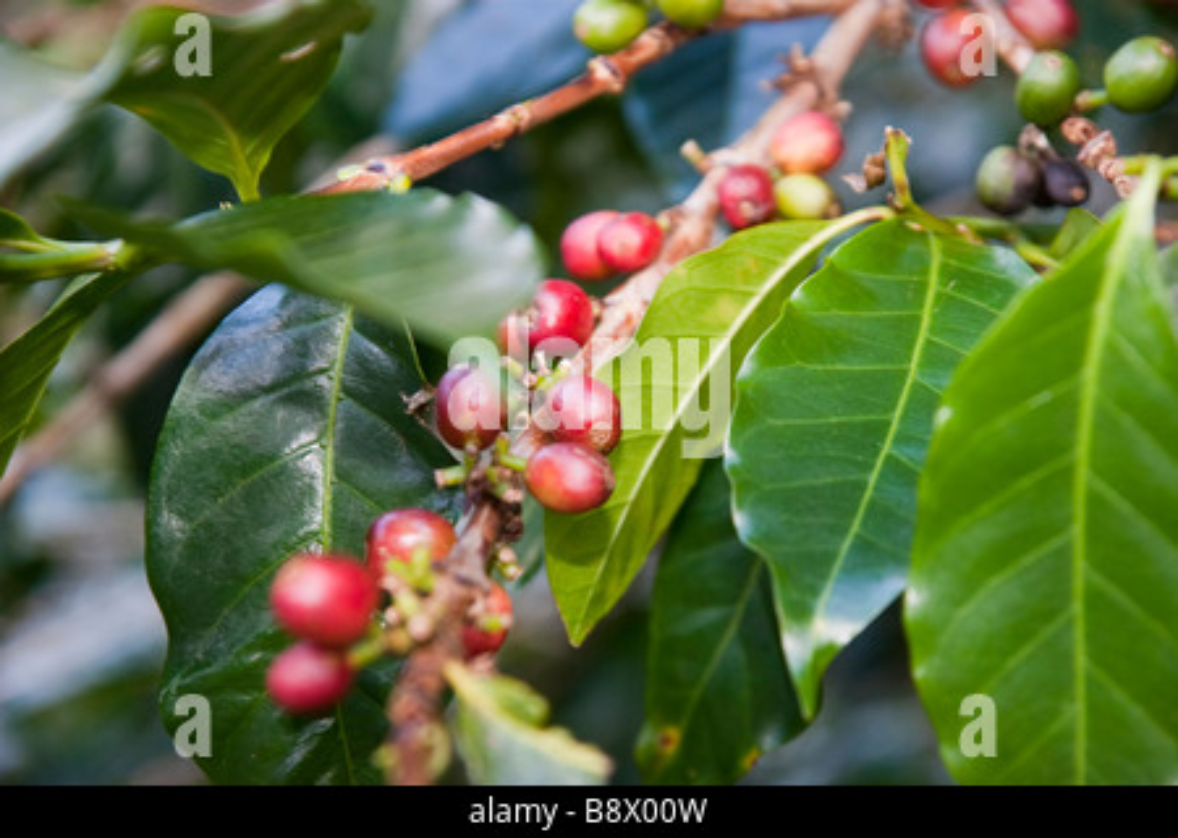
### Who's closer to the camera, the green coffee cherry near column 1048, row 87 or the cluster of coffee cherries near column 359, row 614?
The cluster of coffee cherries

### What's the z-distance of the red coffee cherry near column 325, row 598 from the camera? Answer in inches.
8.9 inches

### Distance from camera to the glossy leaf near column 854, row 425: does it exceed 20 inches?
Nope

